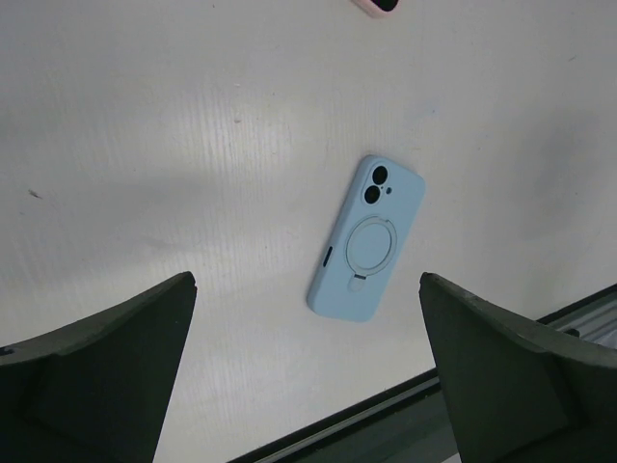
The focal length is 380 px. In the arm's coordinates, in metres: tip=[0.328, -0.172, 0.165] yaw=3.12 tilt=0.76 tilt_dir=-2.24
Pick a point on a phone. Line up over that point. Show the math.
Phone: pixel (382, 203)
Where the gripper would land: (208, 207)
Error right in the picture ≈ 0.150 m
Error up in the picture ≈ -0.011 m
Picture right, in the arm's axes = (cos(yaw), sin(yaw)) = (cos(3.12), sin(3.12)) = (-1.000, 0.022)
Picture up, in the arm's axes = (-sin(yaw), cos(yaw)) = (-0.022, -1.000)
Move = error right × picture right + error up × picture up = 0.150 × (-1.000, 0.022) + (-0.011) × (-0.022, -1.000) = (-0.150, 0.014) m
Target = tip + move = (0.328, -0.172) + (-0.150, 0.014) = (0.178, -0.158) m
Distance to move = √((-0.150)² + 0.014²) = 0.151 m
Lined up to begin with (within 0.02 m)? 0.151 ≥ 0.02, so no
